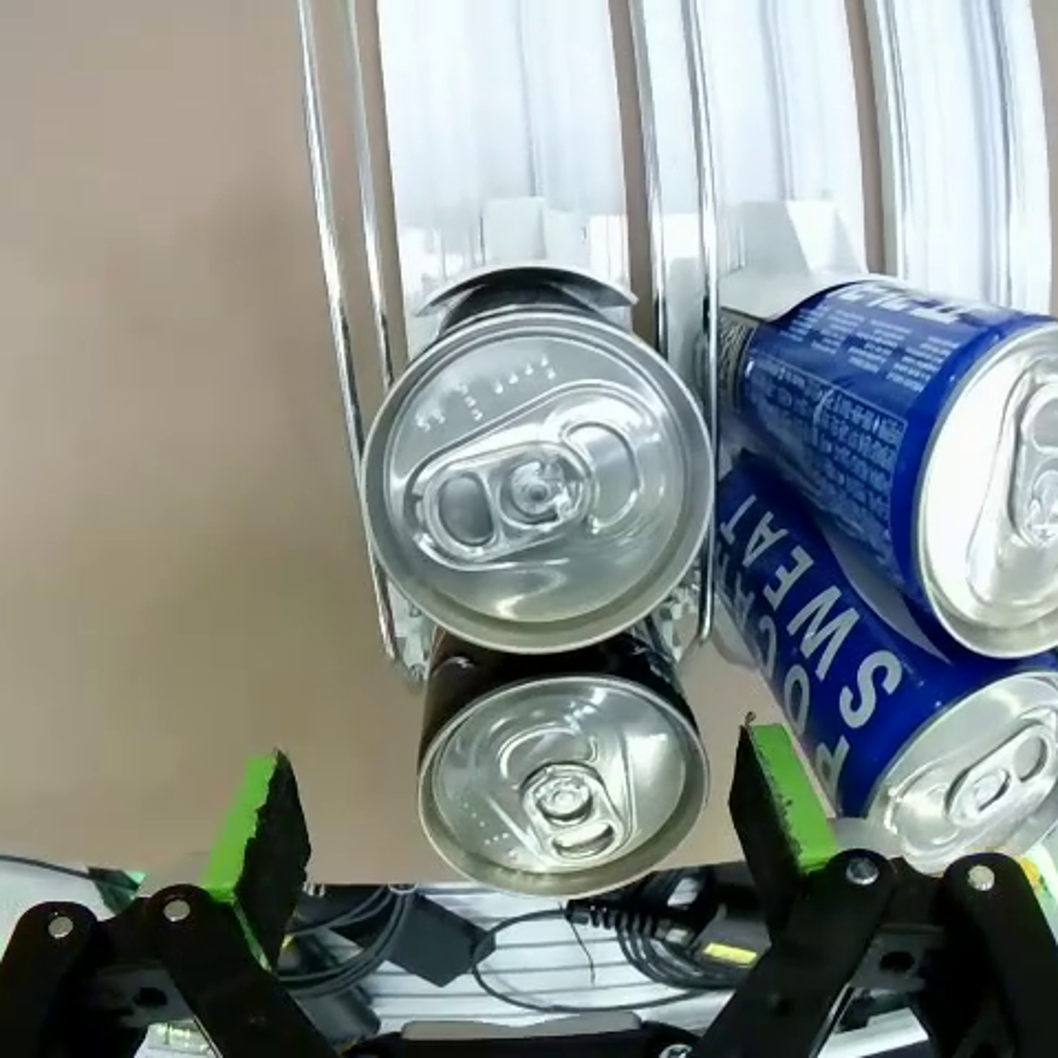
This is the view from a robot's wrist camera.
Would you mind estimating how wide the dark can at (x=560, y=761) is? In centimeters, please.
I'd say 5.0 cm.
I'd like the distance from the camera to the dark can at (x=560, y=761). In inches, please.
Estimated at 5.2 in.
